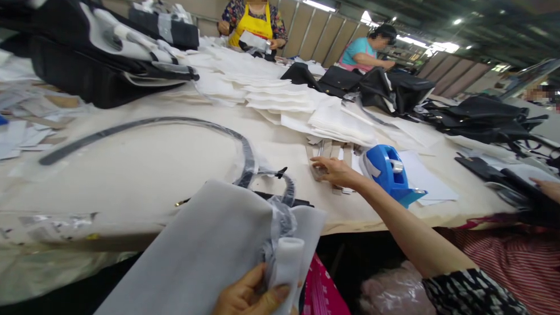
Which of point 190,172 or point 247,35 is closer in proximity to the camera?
point 190,172

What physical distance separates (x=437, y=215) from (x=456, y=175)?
12.60 inches

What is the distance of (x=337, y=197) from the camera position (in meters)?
0.42

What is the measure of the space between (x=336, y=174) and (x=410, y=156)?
446 millimetres

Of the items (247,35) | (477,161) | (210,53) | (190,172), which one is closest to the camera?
(190,172)

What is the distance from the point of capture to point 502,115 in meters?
0.90

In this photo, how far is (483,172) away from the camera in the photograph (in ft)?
2.21

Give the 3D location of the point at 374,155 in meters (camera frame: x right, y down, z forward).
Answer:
(0.276, -0.009, 0.494)

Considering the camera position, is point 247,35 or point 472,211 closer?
point 472,211

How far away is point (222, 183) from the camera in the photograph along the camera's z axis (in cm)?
26.8

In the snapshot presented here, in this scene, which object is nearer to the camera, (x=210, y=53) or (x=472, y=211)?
(x=472, y=211)

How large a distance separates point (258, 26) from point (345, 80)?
2.821 feet

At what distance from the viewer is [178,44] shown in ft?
2.74

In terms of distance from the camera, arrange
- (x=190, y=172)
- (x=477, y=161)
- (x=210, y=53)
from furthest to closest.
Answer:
(x=210, y=53) → (x=477, y=161) → (x=190, y=172)

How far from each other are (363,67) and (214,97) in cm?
163.3

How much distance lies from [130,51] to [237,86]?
319 millimetres

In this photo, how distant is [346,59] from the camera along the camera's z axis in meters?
1.51

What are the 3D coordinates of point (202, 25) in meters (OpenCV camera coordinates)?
(-0.833, -1.897, 1.810)

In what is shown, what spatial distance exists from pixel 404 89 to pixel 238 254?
1.10 m

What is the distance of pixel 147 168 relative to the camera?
0.38 metres

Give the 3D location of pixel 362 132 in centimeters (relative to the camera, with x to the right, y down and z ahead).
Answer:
(27.3, -10.7, 54.9)

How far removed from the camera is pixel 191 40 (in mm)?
840

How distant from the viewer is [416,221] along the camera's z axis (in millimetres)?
278
